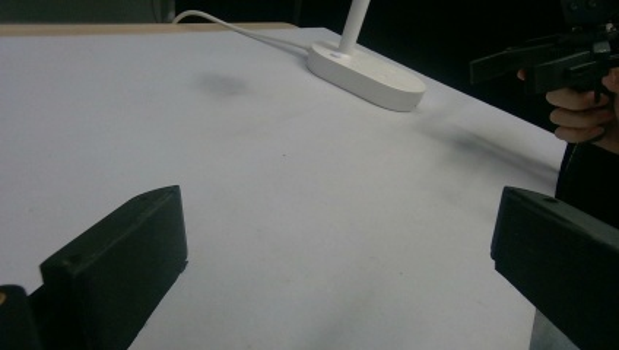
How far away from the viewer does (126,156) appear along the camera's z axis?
227mm

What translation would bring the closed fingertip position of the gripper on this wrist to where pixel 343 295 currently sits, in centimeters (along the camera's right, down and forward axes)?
(1.0, 6.3, 7.1)

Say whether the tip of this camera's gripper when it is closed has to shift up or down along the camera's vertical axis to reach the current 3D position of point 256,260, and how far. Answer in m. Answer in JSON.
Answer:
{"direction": "down", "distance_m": 0.043}

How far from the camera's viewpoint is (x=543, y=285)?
73 mm

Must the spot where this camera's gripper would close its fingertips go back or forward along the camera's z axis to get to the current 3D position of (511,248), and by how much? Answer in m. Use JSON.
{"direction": "back", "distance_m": 0.032}

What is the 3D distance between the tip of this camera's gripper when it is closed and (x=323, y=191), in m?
0.140

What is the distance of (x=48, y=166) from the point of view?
7.99 inches

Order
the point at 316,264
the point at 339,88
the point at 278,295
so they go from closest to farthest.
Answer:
the point at 278,295 → the point at 316,264 → the point at 339,88

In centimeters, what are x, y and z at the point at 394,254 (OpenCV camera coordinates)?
(5.9, 5.5, 22.0)

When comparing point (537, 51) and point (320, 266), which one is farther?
point (537, 51)

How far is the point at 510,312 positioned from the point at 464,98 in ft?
1.375

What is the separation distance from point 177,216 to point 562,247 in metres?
0.093

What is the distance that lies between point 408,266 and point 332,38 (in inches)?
20.42

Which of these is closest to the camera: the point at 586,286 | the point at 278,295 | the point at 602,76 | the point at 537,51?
the point at 586,286

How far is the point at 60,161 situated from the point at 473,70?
0.379 metres

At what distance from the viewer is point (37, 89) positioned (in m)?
0.261

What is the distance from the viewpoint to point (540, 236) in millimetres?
74

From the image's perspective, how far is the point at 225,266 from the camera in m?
0.180

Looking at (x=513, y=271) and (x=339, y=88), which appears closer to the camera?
(x=513, y=271)

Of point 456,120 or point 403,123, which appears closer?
point 403,123

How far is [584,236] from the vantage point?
0.212ft

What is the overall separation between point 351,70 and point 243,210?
0.898 feet

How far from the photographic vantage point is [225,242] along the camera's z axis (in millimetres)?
193

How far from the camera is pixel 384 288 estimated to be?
196mm

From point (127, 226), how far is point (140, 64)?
333 mm

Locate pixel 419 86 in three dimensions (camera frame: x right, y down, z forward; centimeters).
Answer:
(14.9, -12.0, 42.9)

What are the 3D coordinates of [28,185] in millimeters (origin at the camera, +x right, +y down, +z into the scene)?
(-168, 6, 188)
